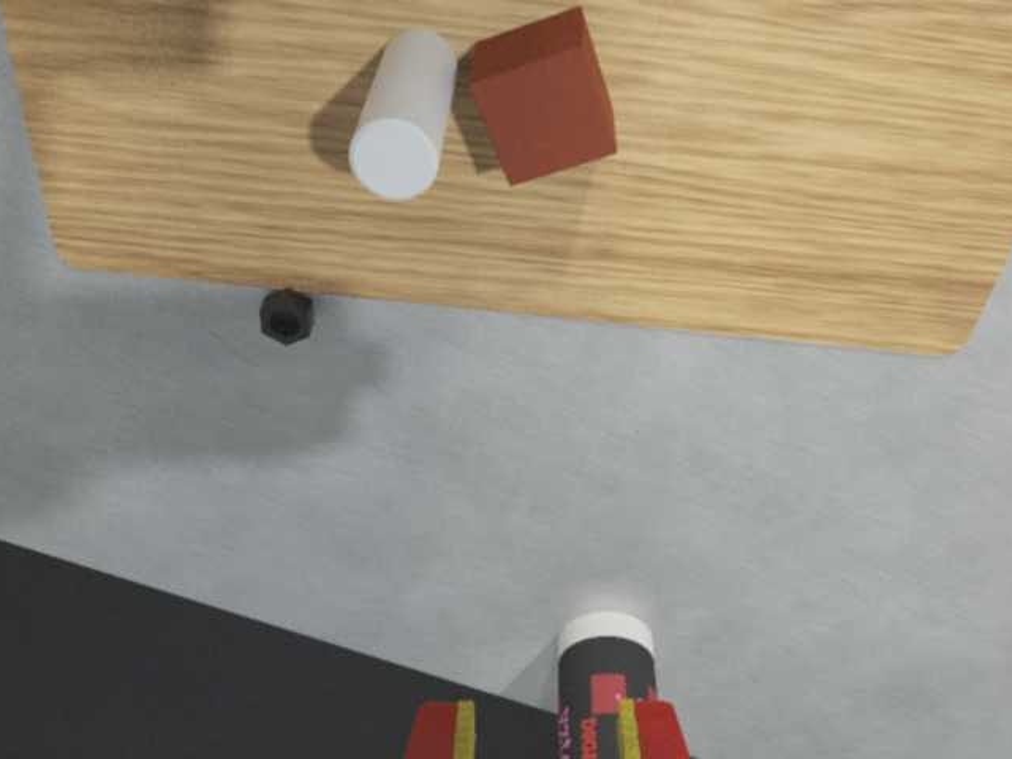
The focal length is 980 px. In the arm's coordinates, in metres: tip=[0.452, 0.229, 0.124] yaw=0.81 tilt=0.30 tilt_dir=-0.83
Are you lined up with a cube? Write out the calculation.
Cube: pixel (543, 97)
Where the gripper would land: (550, 123)
Error right in the picture ≈ -0.002 m
Error up in the picture ≈ 0.009 m
Picture right, in the arm's axes = (cos(yaw), sin(yaw)) = (cos(0.81), sin(0.81)) = (0.689, 0.724)
Picture up, in the arm's axes = (-sin(yaw), cos(yaw)) = (-0.724, 0.689)
Move = error right × picture right + error up × picture up = -0.002 × (0.689, 0.724) + 0.009 × (-0.724, 0.689) = (-0.008, 0.005) m
New position = tip + move = (0.452, 0.229) + (-0.008, 0.005) = (0.444, 0.234) m
Distance to move = √((-0.008)² + 0.005²) = 0.009 m
Lined up (within 0.02 m)? 0.009 < 0.02, so yes
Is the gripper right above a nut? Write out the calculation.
Nut: pixel (282, 326)
Where the gripper would land: (550, 123)
Error right in the picture ≈ -0.109 m
Error up in the picture ≈ -0.101 m
Picture right, in the arm's axes = (cos(yaw), sin(yaw)) = (cos(0.81), sin(0.81)) = (0.689, 0.724)
Picture up, in the arm's axes = (-sin(yaw), cos(yaw)) = (-0.724, 0.689)
Move = error right × picture right + error up × picture up = -0.109 × (0.689, 0.724) + (-0.101) × (-0.724, 0.689) = (-0.002, -0.149) m
New position = tip + move = (0.452, 0.229) + (-0.002, -0.149) = (0.450, 0.080) m
Distance to move = √((-0.002)² + (-0.149)²) = 0.149 m
Lined up (within 0.02 m)? 0.149 ≥ 0.02, so no
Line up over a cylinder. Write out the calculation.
Cylinder: pixel (405, 116)
Where the gripper would land: (550, 123)
Error right in the picture ≈ -0.040 m
Error up in the picture ≈ 0.017 m
Picture right, in the arm's axes = (cos(yaw), sin(yaw)) = (cos(0.81), sin(0.81)) = (0.689, 0.724)
Picture up, in the arm's axes = (-sin(yaw), cos(yaw)) = (-0.724, 0.689)
Move = error right × picture right + error up × picture up = -0.040 × (0.689, 0.724) + 0.017 × (-0.724, 0.689) = (-0.040, -0.017) m
New position = tip + move = (0.452, 0.229) + (-0.040, -0.017) = (0.412, 0.212) m
Distance to move = √((-0.040)² + (-0.017)²) = 0.043 m
Already lined up (within 0.02 m)? 0.043 ≥ 0.02, so no
